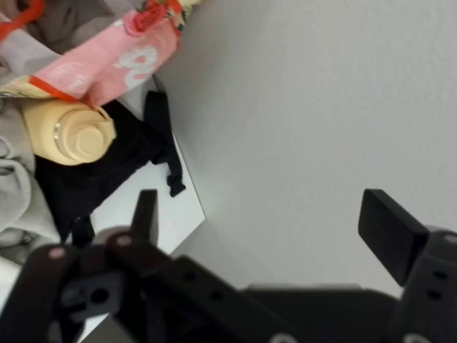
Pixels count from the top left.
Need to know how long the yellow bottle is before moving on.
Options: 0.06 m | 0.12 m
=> 0.12 m
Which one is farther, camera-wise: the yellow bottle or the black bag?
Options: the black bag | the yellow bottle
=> the black bag
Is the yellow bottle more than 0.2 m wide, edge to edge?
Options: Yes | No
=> No
